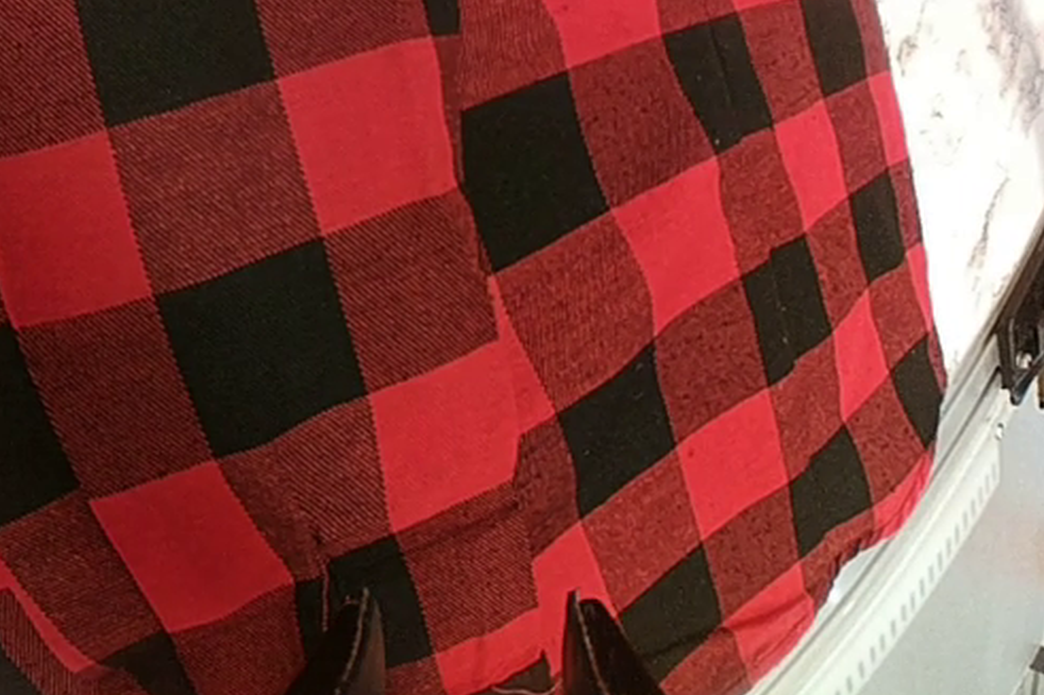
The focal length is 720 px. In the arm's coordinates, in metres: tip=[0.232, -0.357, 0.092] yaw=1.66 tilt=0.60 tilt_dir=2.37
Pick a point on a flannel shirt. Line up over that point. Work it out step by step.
Flannel shirt: at (341, 171)
Going straight down, the gripper lands at: (326, 480)
Offset right in the picture ~ 0.005 m
Offset up in the picture ~ 0.071 m
Picture right, in the arm's axes = (cos(yaw), sin(yaw)) = (cos(1.66), sin(1.66)) = (-0.089, 0.996)
Picture up, in the arm's axes = (-sin(yaw), cos(yaw)) = (-0.996, -0.089)
Move = offset right * picture right + offset up * picture up = 0.005 * (-0.089, 0.996) + 0.071 * (-0.996, -0.089) = (-0.071, -0.001) m
Goal = tip + move = (0.232, -0.357) + (-0.071, -0.001) = (0.161, -0.358) m
Distance to move = sqrt((-0.071)**2 + (-0.001)**2) = 0.071 m
Lined up to begin with (within 0.02 m)? 0.071 >= 0.02, so no
